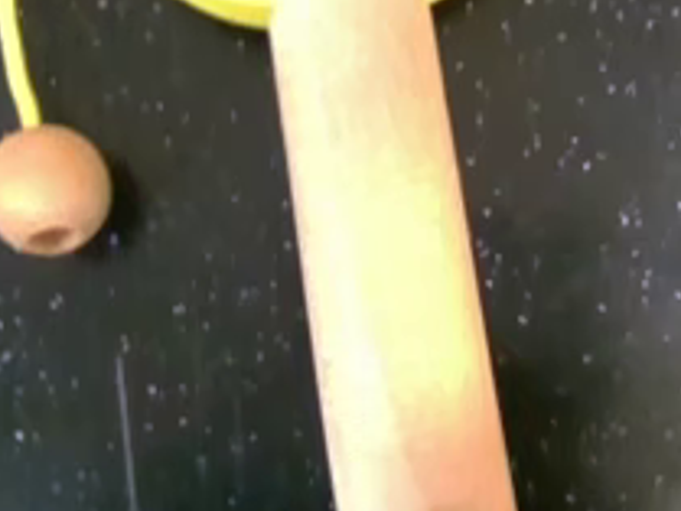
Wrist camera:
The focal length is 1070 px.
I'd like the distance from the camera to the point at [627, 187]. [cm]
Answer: 10.2 centimetres
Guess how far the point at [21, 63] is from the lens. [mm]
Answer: 108 millimetres
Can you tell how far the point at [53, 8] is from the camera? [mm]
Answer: 109 millimetres
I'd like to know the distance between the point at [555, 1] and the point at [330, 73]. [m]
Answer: 0.027 metres
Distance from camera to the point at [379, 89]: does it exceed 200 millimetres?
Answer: no
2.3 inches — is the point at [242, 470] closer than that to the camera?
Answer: no
